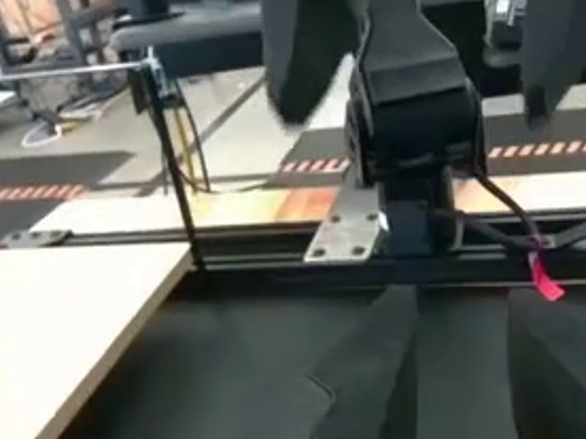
<question>Does the spot at (x=491, y=244) sit beyond the 90 centimeters mark from the camera?</question>
<answer>Nope</answer>
<question>Which has the larger distance to the camera, the spot at (x=226, y=162) or the spot at (x=281, y=297)?</question>
<answer>The spot at (x=226, y=162)</answer>
<question>I'm checking: the spot at (x=417, y=94) further than 20 centimeters from the camera?</question>
<answer>Yep</answer>
<question>What's the distance to the spot at (x=546, y=215) from the camera position? I need it in cm.</question>
<answer>50.5 centimeters</answer>
